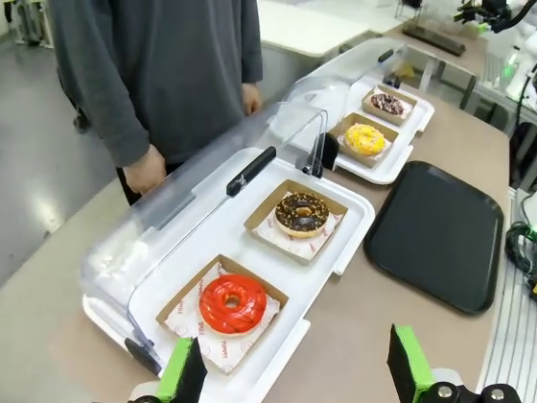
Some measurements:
> Would a gripper entering from the left border of the photo reach the black tray at (x=434, y=235) sooner than one entering from the right border? Format: JSON
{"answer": "no"}
> Which vertical rule-of-thirds line is the small brown cardboard tray at (x=360, y=158) nearer to: right or left? Format: JSON
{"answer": "right"}
> Facing the lens head-on, would the small brown box at (x=368, y=107) be off to your right or left? Format: JSON
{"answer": "left"}
> If the small brown cardboard tray at (x=360, y=158) were shoved to the right across the picture, would it head toward the edge or the middle? Format: JSON
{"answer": "the edge"}
